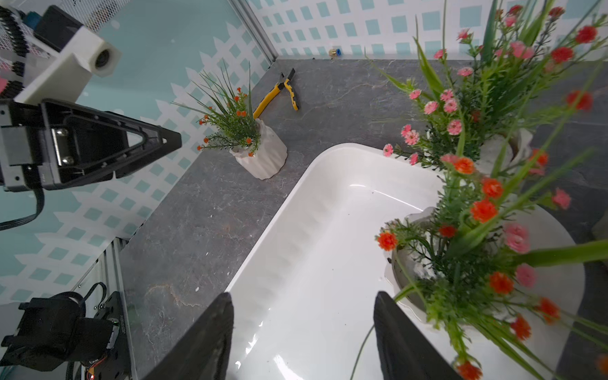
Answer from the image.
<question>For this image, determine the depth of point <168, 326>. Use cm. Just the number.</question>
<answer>41</answer>
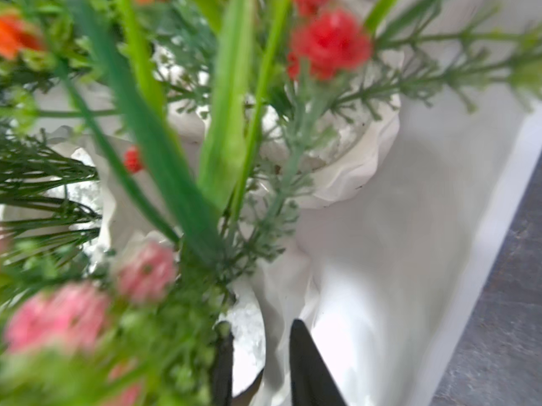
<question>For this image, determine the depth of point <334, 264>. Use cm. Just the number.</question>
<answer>17</answer>
